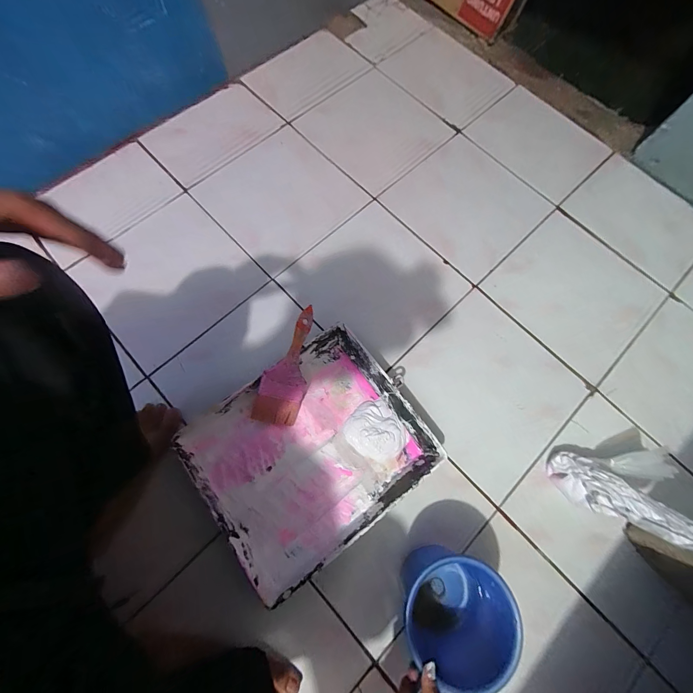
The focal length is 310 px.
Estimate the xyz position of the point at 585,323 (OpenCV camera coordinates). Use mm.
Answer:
(482, -47, 630)

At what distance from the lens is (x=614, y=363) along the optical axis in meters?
0.613

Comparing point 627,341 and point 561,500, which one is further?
point 627,341

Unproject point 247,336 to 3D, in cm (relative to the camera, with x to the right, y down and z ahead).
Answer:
(-19.4, -2.0, 61.6)

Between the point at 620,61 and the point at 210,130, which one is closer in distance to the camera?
the point at 210,130

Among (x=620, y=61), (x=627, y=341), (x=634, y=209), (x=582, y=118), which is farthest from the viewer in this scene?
(x=620, y=61)

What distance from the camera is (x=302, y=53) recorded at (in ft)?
2.700

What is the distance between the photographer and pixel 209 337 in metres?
0.603

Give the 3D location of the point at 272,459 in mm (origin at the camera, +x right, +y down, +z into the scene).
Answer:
(-123, 188, 522)

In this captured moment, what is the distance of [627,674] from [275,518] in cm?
61.0

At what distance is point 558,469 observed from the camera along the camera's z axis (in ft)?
1.782

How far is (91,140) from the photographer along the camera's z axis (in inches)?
26.49

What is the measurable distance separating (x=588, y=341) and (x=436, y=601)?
55.2 cm

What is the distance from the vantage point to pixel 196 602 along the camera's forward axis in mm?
564

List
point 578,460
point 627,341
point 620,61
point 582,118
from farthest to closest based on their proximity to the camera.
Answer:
1. point 620,61
2. point 582,118
3. point 627,341
4. point 578,460

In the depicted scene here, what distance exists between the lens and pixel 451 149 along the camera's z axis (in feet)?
2.456

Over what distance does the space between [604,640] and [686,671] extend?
97 millimetres

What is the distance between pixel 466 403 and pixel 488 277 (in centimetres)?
27.0

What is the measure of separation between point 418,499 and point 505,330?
36.5 cm

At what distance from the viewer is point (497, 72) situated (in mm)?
826

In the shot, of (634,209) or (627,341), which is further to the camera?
(634,209)

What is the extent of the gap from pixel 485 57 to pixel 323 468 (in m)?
1.124

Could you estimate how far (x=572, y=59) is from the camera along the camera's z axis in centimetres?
101.8
